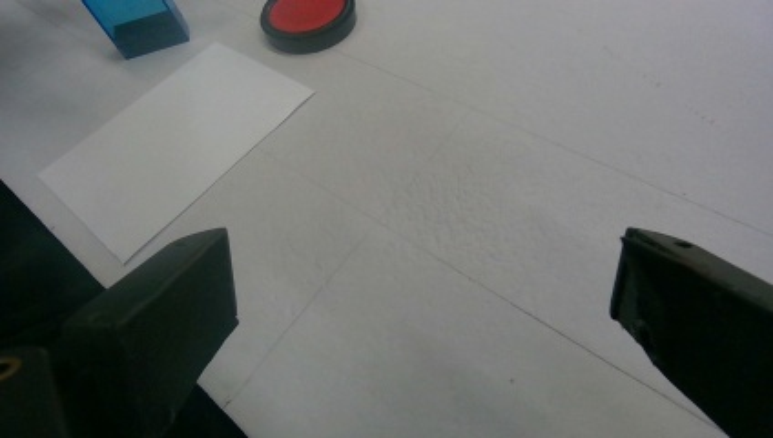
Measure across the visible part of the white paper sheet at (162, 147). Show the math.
Real span ≈ 14.7 cm
Edge pixels: (82, 218), (258, 62)
Span in pixels = √((258 − 82)² + (218 − 62)²) = 235 px
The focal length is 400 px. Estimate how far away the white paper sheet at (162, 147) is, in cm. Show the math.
Distance from the camera = focal length × real span ÷ span in pixels = 400 × 14.7 ÷ 235 = 25.0 cm
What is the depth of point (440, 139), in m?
0.224
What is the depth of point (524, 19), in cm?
26.9
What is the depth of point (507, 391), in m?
0.157
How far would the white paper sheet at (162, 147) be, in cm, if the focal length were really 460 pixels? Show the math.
Distance from the camera = focal length × real span ÷ span in pixels = 460 × 14.7 ÷ 235 = 28.8 cm
